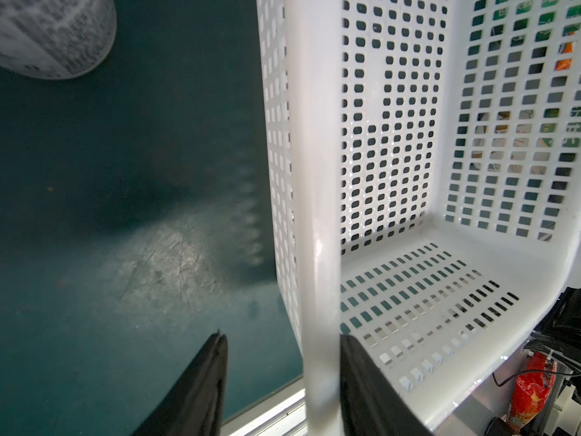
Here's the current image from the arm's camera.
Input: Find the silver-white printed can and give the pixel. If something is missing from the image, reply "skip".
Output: column 24, row 37
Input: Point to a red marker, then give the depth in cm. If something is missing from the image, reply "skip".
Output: skip
